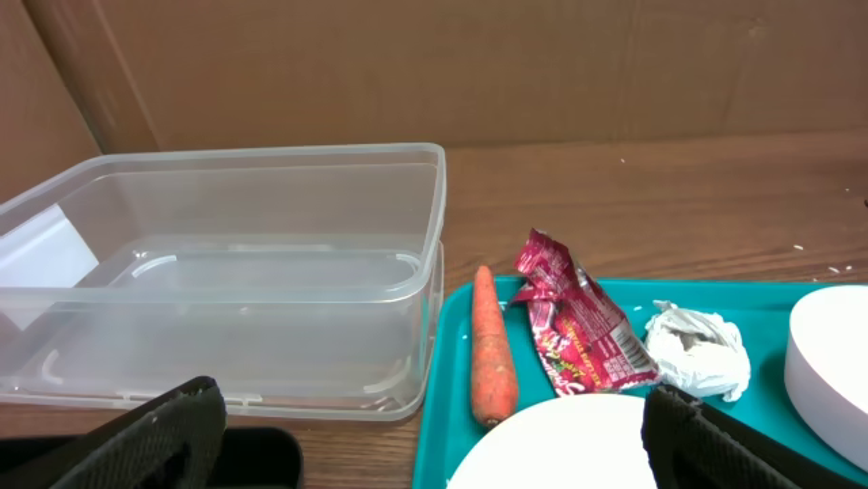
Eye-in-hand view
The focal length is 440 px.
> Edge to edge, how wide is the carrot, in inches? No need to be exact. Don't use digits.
one inch
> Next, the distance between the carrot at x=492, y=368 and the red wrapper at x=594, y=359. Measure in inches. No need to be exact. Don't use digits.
three inches
